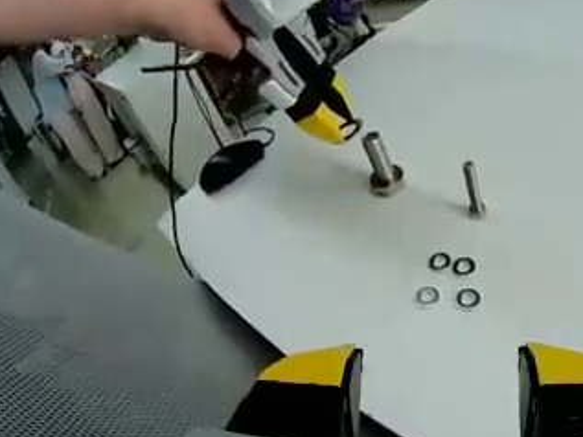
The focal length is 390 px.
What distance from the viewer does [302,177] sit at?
493mm

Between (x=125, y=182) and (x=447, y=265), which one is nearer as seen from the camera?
(x=447, y=265)

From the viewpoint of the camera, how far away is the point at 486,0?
0.68m

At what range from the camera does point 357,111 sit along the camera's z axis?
1.801ft

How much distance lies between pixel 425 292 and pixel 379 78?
16.72 inches

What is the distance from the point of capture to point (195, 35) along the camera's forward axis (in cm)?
30.8

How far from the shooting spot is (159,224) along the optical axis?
595 mm

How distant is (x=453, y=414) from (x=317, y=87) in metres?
0.30

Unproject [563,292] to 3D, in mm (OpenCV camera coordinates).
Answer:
(193, 61, 227)

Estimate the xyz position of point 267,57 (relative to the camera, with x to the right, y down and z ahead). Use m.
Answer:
(-0.027, -0.138, 0.320)

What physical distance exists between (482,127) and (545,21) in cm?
35.6

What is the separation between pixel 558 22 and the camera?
0.49 meters

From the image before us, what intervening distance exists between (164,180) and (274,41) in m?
2.49

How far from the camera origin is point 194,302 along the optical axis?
0.44m

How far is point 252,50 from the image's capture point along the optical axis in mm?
315

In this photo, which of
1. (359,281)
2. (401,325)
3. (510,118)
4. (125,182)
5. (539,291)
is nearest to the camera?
(539,291)

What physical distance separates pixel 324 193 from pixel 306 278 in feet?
0.38

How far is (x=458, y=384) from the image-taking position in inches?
9.07

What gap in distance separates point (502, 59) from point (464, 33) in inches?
6.12

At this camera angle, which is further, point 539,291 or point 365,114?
point 365,114

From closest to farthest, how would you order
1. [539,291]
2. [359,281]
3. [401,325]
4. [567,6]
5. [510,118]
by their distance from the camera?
[539,291] < [401,325] < [359,281] < [510,118] < [567,6]

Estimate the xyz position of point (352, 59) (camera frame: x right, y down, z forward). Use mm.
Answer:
(108, -314, 712)
